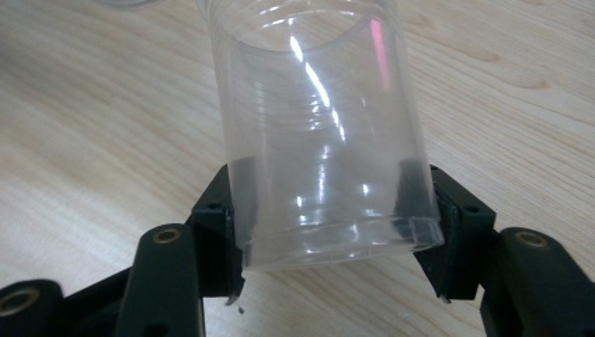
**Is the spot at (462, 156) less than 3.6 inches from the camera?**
nope

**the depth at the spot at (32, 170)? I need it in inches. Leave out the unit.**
5.9

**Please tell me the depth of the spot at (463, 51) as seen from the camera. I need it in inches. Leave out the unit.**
7.5

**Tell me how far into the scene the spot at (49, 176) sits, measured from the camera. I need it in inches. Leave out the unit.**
5.9

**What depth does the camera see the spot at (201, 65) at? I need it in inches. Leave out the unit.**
6.8

